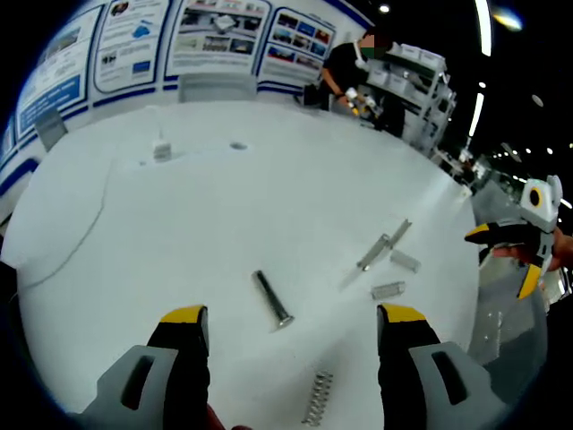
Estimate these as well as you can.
Relative to the point at (228, 165), the point at (211, 73) is further back by 12.7 inches.
Of the pair the point at (294, 83) and the flat pin located at (271, 298), the one farther out is the point at (294, 83).
In this image, the depth of the point at (336, 121) is roughly 37.3 inches.
From the lens, the point at (315, 77) is about 80.4 inches away.
Between the point at (226, 354) and the point at (325, 194), the one closer to the camera is the point at (226, 354).
